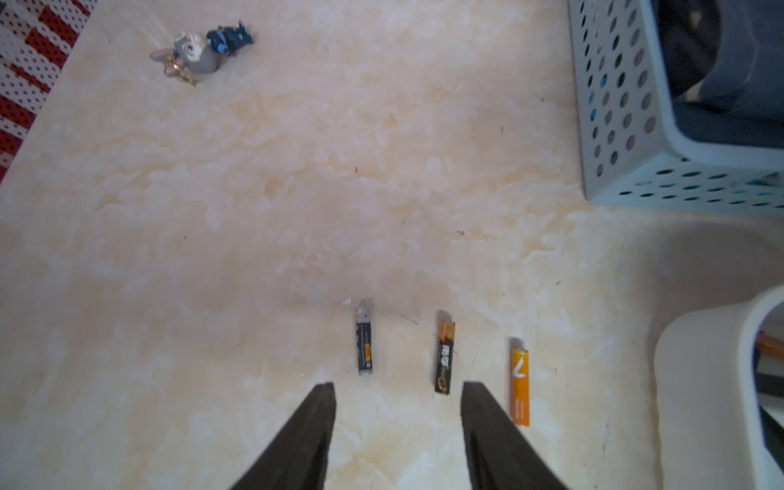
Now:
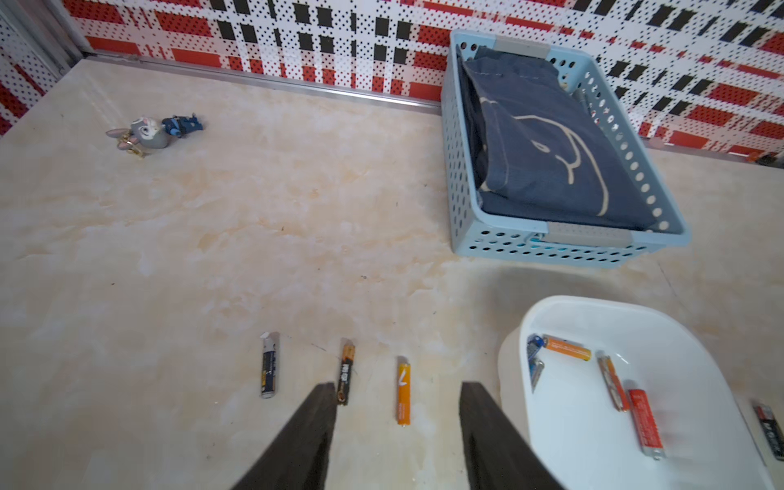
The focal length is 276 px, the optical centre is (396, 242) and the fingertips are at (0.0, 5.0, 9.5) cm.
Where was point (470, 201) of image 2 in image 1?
[654, 120]
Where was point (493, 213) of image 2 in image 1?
[702, 140]
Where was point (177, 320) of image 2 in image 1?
[253, 281]
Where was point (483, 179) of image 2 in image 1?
[695, 77]
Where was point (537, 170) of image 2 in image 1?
out of view
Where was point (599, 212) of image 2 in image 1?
out of view
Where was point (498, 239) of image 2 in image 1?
[680, 182]
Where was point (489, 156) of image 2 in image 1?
[722, 30]
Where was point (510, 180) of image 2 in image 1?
[756, 75]
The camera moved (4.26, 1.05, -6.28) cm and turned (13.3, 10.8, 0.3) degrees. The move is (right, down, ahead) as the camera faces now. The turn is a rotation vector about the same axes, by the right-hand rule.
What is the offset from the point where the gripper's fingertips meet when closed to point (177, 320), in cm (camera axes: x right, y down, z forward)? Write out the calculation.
Match in image 1: (253, 281)
Lens distortion: small
Corrected for the turn = (253, 281) rotated by (-13.3, -10.8, -0.3) degrees = (166, 362)
Disparity in y = 362 − 320 = 42 px
Pixels from centre = 362 − 242 = 120 px
Depth = (focal length × move down − pixels from centre × move ahead) / disparity = (276 × 1.05 − 120 × (-6.28)) / 42 = (289.8 − (-753.6)) / 42 = 1043.4 / 42 = 24.8 cm
Right of the camera ≈ -19.7 cm
Down from the camera ≈ 6.6 cm
From the fingertips = (right, down, depth) − fingertips = (-19.7, 6.6, 24.8) − (0.0, 5.0, 9.5) = (-19.7, 1.6, 15.3) cm
Between the fingers? no
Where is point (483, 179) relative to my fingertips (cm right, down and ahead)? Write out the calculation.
Match in image 1: (695, 77)
Lens distortion: small
Corrected for the turn = (695, 77) rotated by (-13.3, -10.8, -0.3) degrees = (580, 171)
Disparity in x = 580 − 483 = 97 px
Pixels from centre = 580 − 396 = 184 px
Depth = (focal length × move right − pixels from centre × move ahead) / disparity = (276 × 4.26 − 184 × (-6.28)) / 97 = (1175.76 − (-1155.52)) / 97 = 2331.28 / 97 = 24.0 cm
Right of the camera ≈ 7.6 cm
Down from the camera ≈ -5.2 cm
From the fingertips = (right, down, depth) − fingertips = (7.6, -5.2, 24.0) − (0.0, 5.0, 9.5) = (7.6, -10.2, 14.5) cm
Between the fingers? no
